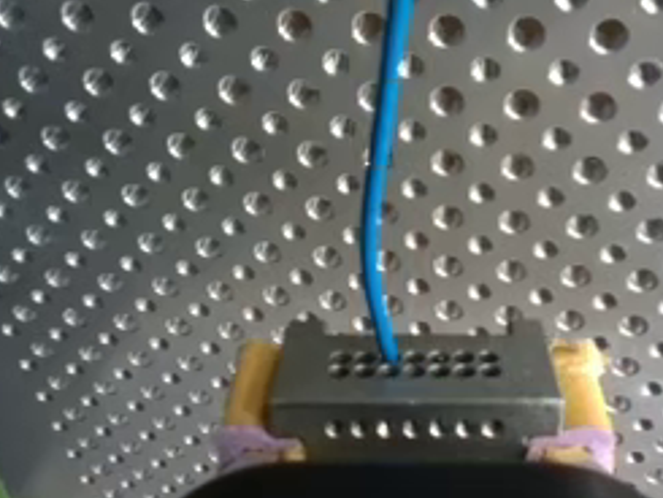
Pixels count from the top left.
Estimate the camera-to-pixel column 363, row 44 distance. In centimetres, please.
21

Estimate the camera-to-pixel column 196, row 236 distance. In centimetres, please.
27

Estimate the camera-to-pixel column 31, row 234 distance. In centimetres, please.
29

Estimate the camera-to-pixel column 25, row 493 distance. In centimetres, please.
41

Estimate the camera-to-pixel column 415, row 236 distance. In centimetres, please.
26

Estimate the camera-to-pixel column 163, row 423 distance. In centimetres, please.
35

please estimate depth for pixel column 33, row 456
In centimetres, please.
39

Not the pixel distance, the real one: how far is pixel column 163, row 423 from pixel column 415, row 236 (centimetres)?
16

